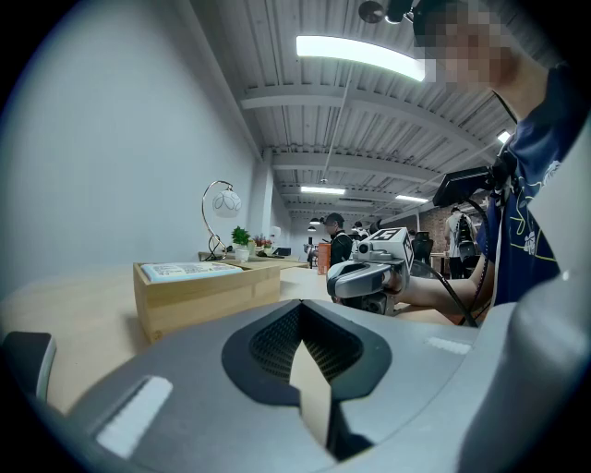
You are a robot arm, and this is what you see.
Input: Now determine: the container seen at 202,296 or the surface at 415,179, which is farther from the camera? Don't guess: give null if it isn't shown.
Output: The surface at 415,179.
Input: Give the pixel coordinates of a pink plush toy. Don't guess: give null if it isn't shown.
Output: null
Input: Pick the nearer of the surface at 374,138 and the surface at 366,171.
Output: The surface at 374,138.
